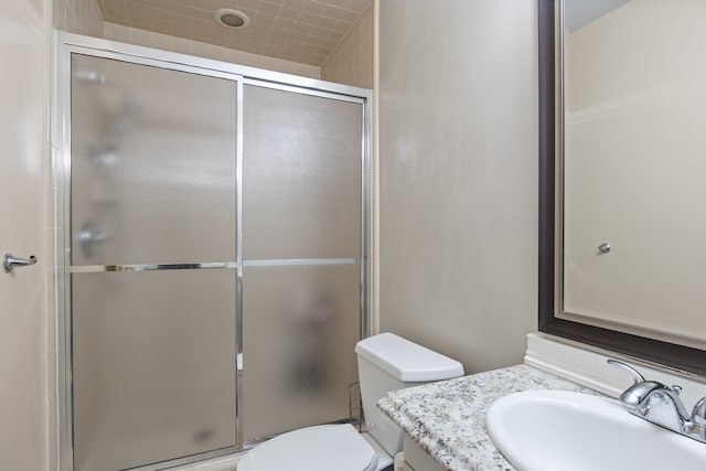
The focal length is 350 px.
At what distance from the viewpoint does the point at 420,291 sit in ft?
4.98

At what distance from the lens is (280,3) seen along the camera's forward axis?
191 centimetres

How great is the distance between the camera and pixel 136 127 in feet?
4.98

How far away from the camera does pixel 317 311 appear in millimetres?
1861

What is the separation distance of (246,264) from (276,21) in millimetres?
1468

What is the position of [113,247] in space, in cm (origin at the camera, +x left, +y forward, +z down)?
(103, 149, 5)

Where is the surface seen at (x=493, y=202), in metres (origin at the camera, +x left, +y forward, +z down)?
(-0.46, 1.14, -0.11)

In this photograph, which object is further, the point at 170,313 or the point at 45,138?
the point at 170,313

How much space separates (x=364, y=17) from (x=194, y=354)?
2013 mm

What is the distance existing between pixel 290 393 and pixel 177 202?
1100 mm

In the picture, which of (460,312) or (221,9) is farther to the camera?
(221,9)

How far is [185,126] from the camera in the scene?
5.24ft

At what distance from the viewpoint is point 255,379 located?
5.65 ft

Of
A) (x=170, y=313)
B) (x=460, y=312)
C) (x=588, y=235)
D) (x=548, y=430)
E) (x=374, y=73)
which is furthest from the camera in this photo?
(x=374, y=73)

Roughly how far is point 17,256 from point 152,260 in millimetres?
490

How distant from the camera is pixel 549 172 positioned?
93cm

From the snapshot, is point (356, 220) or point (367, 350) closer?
point (367, 350)

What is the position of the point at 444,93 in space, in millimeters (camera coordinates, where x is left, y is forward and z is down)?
(-355, 1357, -555)

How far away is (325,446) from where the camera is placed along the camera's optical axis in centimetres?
122

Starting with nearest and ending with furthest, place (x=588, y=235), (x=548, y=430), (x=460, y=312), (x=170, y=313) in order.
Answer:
(x=548, y=430)
(x=588, y=235)
(x=460, y=312)
(x=170, y=313)

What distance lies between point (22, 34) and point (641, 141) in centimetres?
179

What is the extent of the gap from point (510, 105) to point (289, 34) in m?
1.70

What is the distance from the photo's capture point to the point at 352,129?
1938 mm
